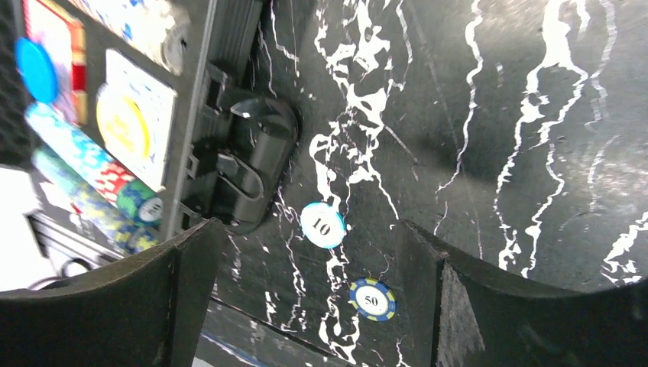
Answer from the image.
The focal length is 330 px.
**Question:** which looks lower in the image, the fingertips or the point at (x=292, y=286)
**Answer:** the point at (x=292, y=286)

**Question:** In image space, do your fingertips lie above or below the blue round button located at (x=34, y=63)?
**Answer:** below

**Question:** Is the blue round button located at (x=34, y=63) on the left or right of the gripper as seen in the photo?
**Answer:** left

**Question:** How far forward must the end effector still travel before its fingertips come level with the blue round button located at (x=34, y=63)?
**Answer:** 16.4 cm

